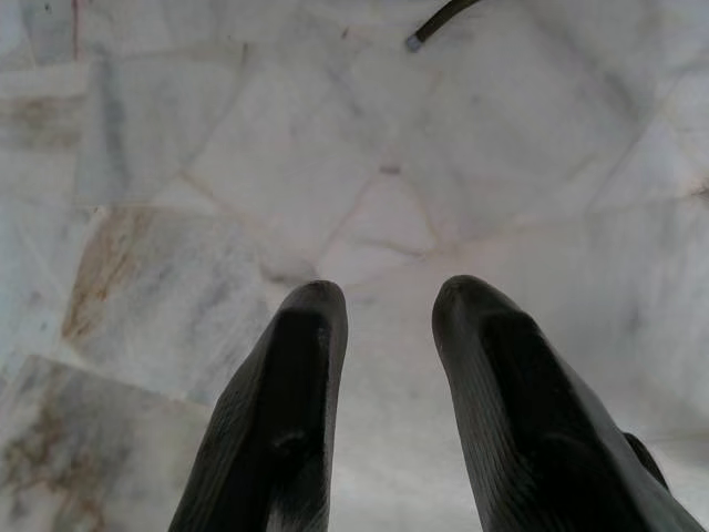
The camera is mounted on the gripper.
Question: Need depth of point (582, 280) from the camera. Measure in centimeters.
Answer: Point (582, 280) sits 65.8 centimeters from the camera.

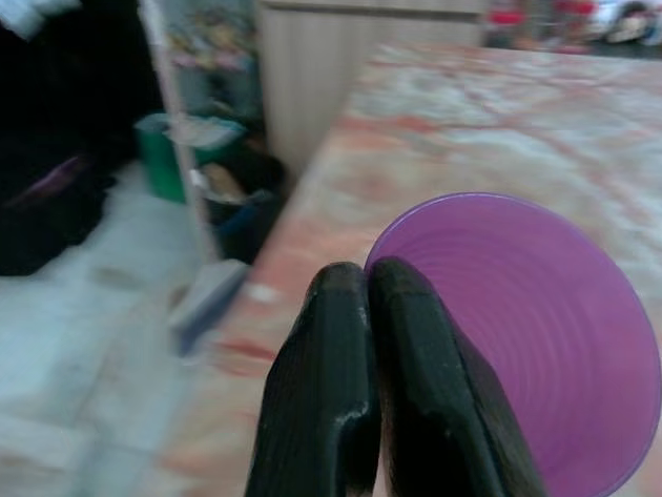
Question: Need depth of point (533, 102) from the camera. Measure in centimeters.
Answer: Point (533, 102) sits 56.7 centimeters from the camera.

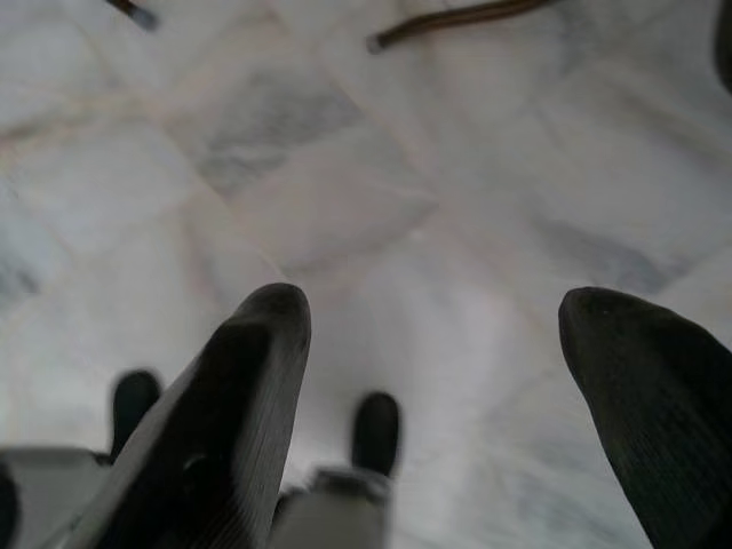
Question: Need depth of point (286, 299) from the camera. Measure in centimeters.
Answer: Point (286, 299) sits 9.9 centimeters from the camera.

